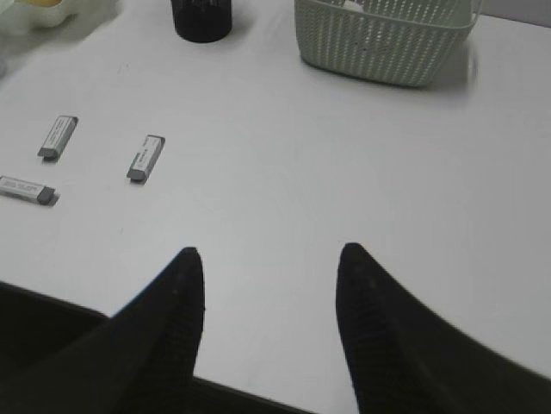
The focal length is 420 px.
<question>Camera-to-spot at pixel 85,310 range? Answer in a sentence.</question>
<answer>Relative to the camera, the spot at pixel 85,310 sits at a depth of 0.331 m.</answer>
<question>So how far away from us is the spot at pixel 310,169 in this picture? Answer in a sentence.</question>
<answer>The spot at pixel 310,169 sits 0.423 m from the camera.</answer>
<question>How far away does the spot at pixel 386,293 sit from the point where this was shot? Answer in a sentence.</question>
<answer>In this image, the depth of the spot at pixel 386,293 is roughly 0.092 m.</answer>
